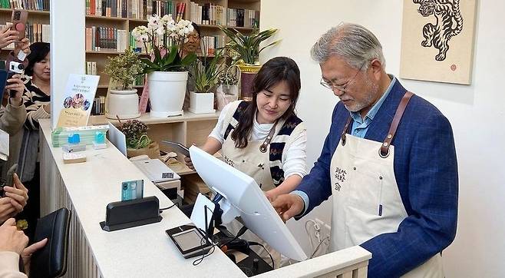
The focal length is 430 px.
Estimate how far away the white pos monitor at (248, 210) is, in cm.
110.8
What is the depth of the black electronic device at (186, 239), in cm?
108.2
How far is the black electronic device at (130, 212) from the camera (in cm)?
119.4
